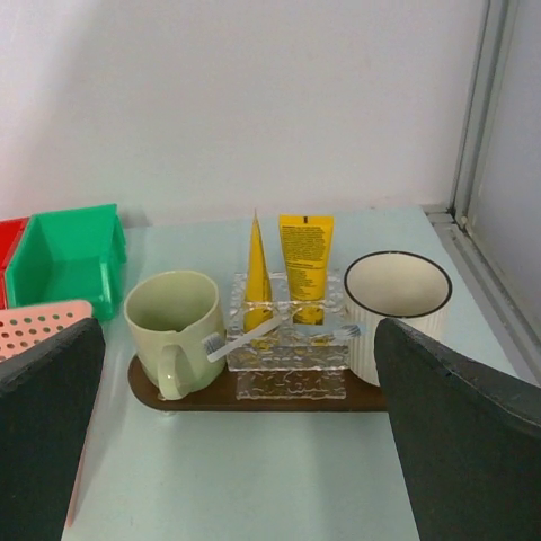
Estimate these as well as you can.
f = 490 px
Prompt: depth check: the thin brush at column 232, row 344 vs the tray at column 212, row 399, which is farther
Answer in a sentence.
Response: Measured from the camera, the farther of the thin brush at column 232, row 344 and the tray at column 212, row 399 is the tray.

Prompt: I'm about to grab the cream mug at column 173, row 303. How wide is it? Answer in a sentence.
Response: The span of the cream mug at column 173, row 303 from edge to edge is 7.8 cm.

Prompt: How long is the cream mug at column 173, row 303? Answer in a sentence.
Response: The physical length of the cream mug at column 173, row 303 comes to roughly 11.6 cm.

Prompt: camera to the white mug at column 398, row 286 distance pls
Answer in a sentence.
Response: By my estimate, the white mug at column 398, row 286 is 45.4 cm from the camera.

